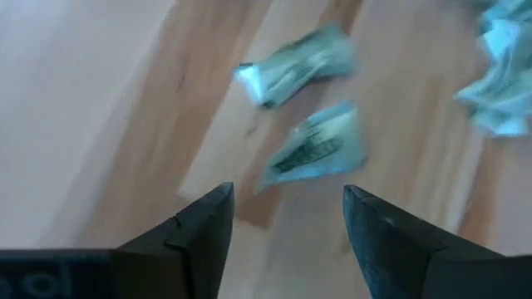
you're the gripper. is the pale green packet seen at (322, 150) less than 7 cm from your fingertips? (yes/no)
yes
